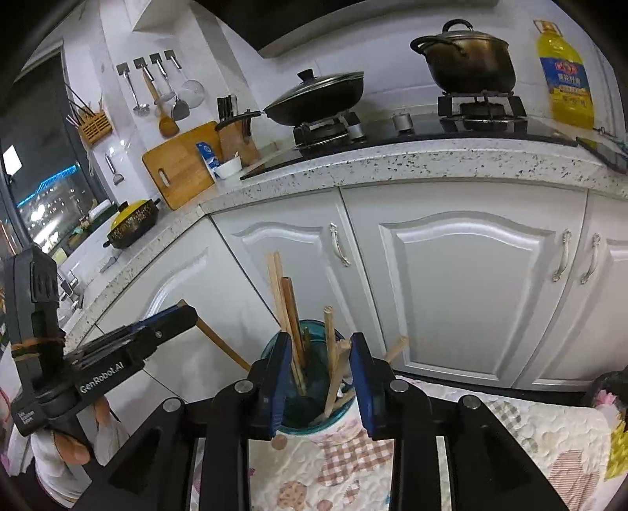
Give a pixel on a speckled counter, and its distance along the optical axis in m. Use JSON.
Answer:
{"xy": [391, 160], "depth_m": 0.306}

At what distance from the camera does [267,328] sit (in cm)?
93.4

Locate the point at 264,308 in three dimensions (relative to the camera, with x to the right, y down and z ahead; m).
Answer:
(-0.199, 0.115, 0.910)

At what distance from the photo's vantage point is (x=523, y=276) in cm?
32.0

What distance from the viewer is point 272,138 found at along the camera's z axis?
3.295 feet

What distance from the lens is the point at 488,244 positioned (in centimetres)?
32.9

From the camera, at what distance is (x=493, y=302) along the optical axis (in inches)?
15.53

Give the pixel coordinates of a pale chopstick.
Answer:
(332, 354)

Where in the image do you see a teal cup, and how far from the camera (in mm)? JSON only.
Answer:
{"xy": [299, 413], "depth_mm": 247}

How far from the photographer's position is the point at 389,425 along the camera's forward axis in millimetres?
64

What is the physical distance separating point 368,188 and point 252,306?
62.7 centimetres

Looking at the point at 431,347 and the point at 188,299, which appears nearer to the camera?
the point at 431,347

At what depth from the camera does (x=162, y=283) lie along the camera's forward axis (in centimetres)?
57.3

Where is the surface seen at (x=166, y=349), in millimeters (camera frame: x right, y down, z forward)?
(-441, 206, 589)

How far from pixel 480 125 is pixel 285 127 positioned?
87.8 centimetres

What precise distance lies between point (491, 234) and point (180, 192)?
1.01m

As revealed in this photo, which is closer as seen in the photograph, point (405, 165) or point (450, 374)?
point (405, 165)

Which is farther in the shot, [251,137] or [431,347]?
[251,137]

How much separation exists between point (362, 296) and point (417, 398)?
52.9cm

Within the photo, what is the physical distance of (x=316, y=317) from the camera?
785 millimetres
